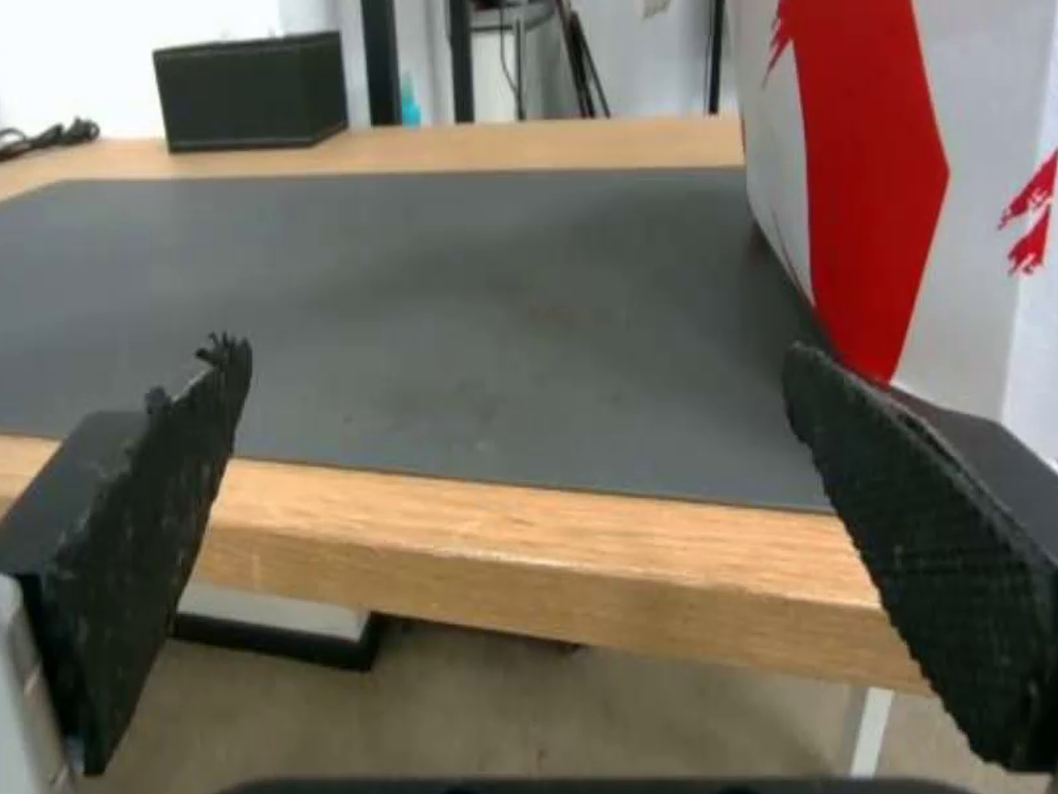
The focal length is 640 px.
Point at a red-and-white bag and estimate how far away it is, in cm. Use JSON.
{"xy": [914, 24], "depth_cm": 18.6}
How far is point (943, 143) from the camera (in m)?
0.19
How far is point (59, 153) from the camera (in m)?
0.91
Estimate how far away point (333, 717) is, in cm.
112.3
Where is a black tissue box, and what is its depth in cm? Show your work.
Location: (253, 93)
Edges: (160, 103), (343, 86)
Size in the image = √((343 − 160)² + (103 − 86)²) = 184 px
Physical size ≈ 22.9 cm
Distance from the camera = focal length × physical size ÷ size in the image = 640 × 22.9 ÷ 184 = 79.7 cm
